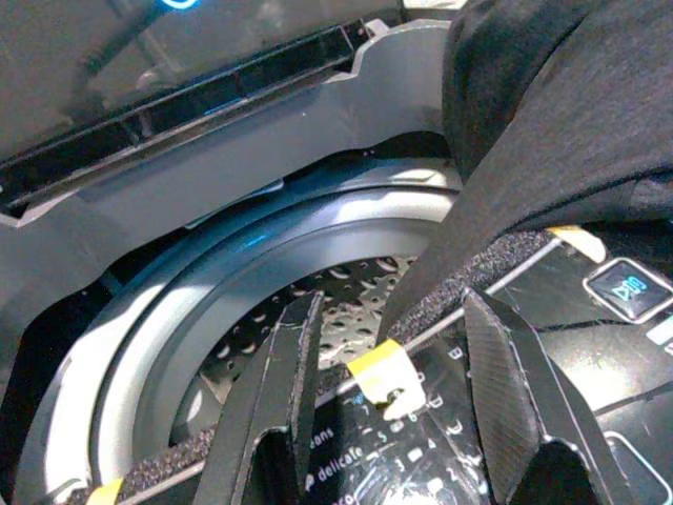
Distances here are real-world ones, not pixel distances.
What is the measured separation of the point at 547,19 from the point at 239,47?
23.6cm

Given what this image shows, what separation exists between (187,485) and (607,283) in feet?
0.430

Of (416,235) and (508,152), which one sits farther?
(416,235)

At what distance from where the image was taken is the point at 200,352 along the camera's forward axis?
16.99 inches

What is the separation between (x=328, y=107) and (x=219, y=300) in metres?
0.221

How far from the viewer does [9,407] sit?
26.9 cm

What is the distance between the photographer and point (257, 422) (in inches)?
2.74

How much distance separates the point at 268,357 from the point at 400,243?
0.389 metres

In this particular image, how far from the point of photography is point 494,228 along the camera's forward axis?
0.159 m

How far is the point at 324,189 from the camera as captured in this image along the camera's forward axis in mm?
445

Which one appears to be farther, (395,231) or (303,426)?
(395,231)

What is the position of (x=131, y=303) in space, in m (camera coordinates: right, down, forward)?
(-0.187, 0.048, 0.379)

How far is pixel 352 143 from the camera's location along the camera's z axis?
1.289ft

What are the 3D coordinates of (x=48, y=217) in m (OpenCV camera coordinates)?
(-0.212, -0.024, 0.306)

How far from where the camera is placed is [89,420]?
296mm

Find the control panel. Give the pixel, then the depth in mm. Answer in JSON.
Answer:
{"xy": [620, 347], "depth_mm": 114}

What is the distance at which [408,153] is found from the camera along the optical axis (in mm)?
425

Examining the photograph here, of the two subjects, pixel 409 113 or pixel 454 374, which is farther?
pixel 409 113
